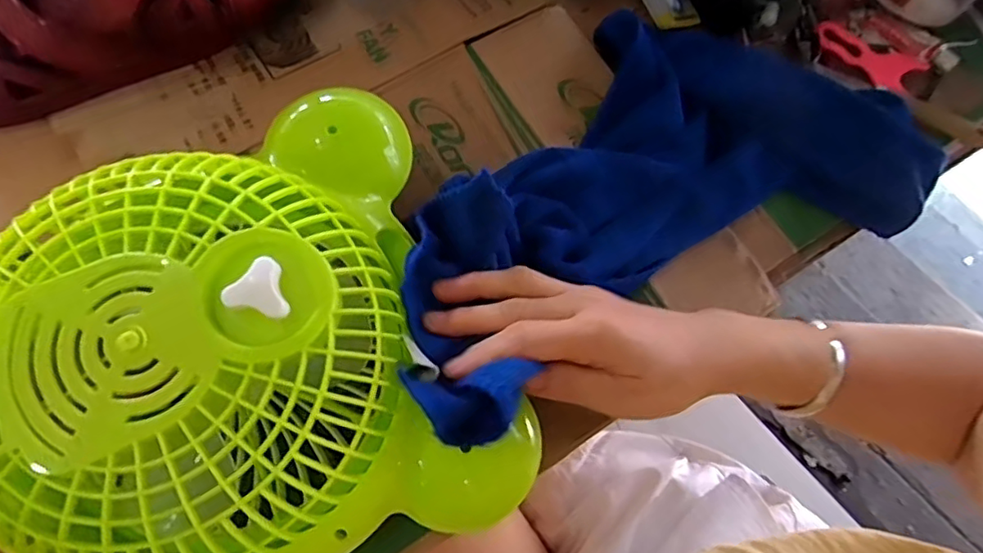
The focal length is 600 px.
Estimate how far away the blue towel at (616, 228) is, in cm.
38.9
